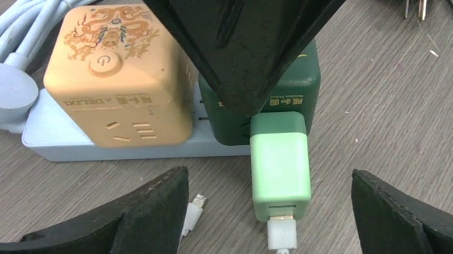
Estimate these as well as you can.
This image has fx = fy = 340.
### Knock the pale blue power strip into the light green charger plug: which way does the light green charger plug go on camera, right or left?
right

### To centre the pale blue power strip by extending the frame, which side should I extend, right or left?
left

